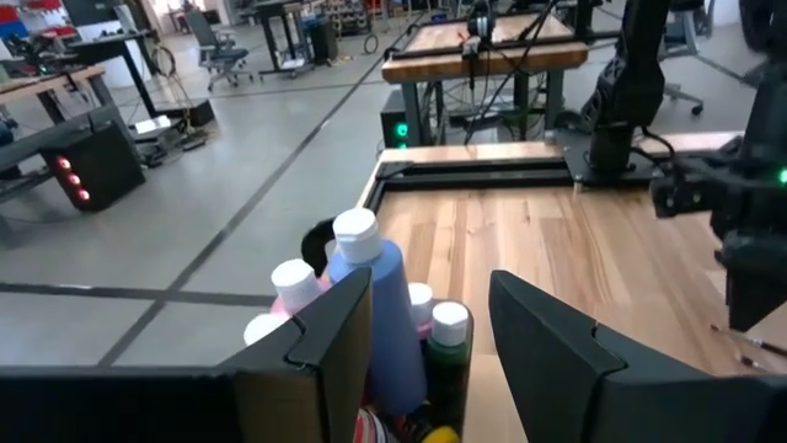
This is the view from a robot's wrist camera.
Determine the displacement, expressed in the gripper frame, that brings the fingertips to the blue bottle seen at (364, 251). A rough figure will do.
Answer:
left by 0.03 metres; down by 0.04 metres; forward by 0.13 metres
